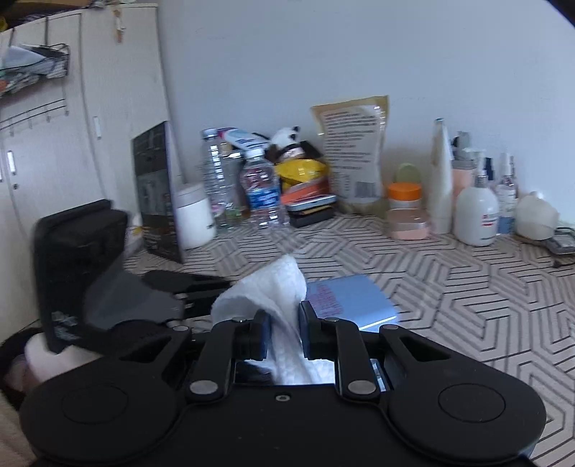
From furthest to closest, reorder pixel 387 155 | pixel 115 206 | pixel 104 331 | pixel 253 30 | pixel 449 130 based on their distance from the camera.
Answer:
1. pixel 115 206
2. pixel 253 30
3. pixel 387 155
4. pixel 449 130
5. pixel 104 331

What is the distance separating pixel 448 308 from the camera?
23.6cm

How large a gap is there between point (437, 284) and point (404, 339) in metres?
0.239

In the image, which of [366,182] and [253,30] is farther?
[253,30]

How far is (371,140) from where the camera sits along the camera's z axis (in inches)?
16.78

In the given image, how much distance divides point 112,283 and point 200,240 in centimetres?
35.3

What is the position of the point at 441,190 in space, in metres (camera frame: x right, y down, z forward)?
(0.245, -0.091, 0.351)

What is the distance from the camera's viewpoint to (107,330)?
0.391ft

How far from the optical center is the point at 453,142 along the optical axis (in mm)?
393

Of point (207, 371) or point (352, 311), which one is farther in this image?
point (352, 311)

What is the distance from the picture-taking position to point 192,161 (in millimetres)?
1009

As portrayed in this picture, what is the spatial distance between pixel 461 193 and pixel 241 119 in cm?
66.7

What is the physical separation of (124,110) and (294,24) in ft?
2.419

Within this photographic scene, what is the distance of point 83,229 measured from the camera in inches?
4.61

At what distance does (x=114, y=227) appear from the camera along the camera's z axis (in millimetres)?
148

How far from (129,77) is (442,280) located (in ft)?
4.018

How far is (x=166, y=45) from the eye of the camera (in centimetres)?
82.7

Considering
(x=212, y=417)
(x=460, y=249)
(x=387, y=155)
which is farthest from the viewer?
(x=387, y=155)

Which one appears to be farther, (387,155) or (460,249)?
(387,155)

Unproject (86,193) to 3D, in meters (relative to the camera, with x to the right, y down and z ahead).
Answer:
(-0.725, -0.210, 0.783)

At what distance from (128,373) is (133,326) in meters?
0.089

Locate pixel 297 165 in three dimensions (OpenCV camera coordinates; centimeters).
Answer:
(3.1, -17.5, 53.2)

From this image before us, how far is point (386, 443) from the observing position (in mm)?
39
